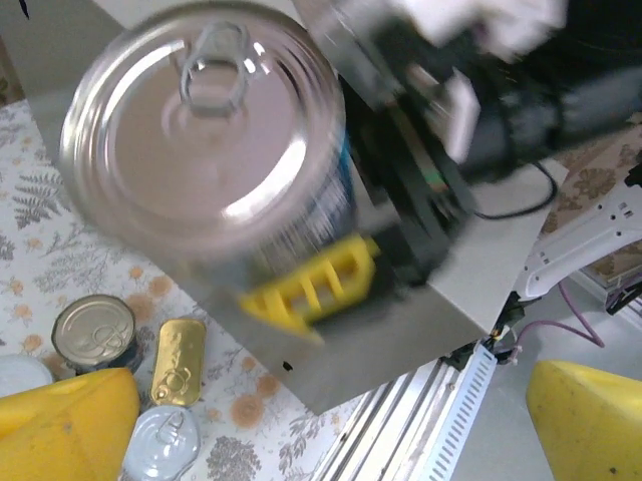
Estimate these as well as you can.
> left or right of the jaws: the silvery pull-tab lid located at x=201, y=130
Left for the silvery pull-tab lid located at x=201, y=130.
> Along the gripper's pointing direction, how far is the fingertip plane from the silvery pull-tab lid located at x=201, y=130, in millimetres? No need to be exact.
It's 61 millimetres.
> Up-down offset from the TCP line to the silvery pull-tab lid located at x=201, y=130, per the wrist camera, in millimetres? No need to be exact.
49 millimetres up relative to the gripper axis.
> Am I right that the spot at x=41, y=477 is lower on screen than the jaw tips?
Yes.
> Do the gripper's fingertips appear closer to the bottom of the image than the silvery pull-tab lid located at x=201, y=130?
Yes.
